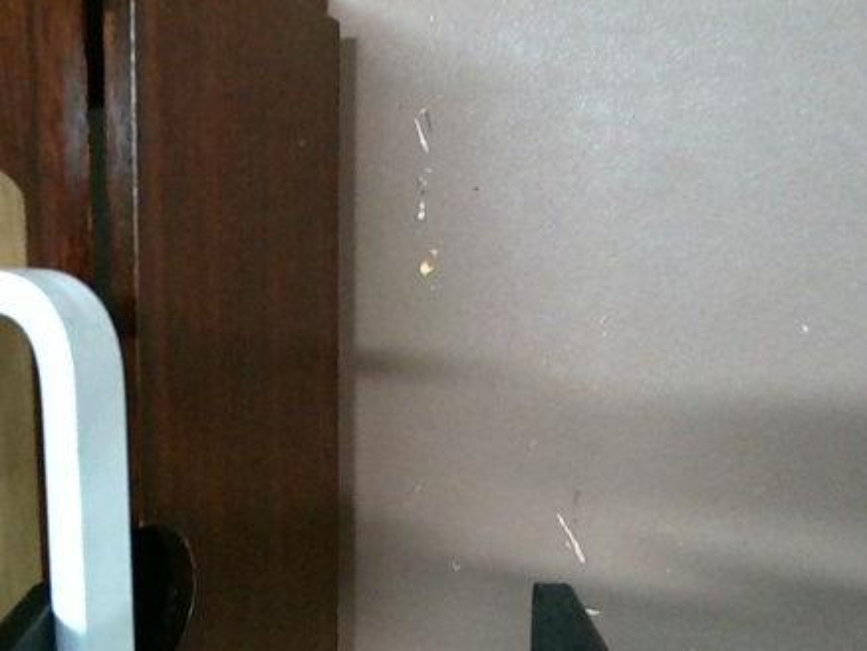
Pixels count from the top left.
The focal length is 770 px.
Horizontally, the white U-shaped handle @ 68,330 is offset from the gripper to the left.
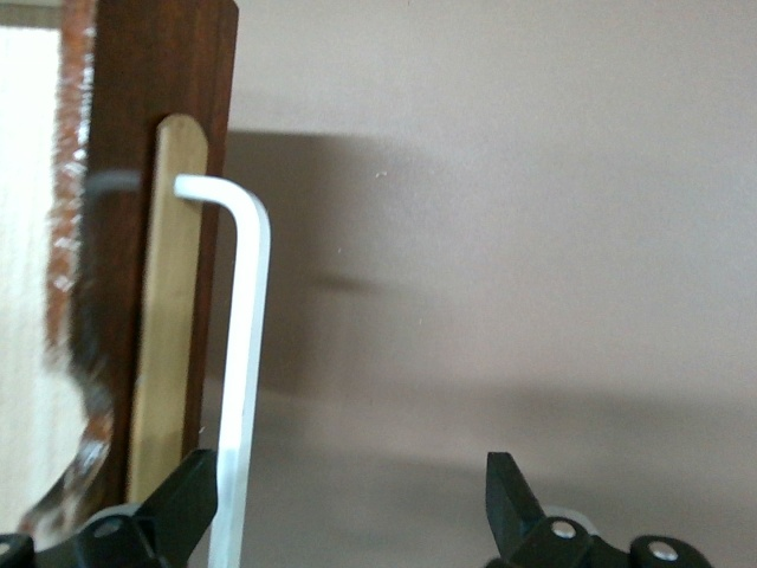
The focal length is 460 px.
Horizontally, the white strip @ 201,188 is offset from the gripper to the left.
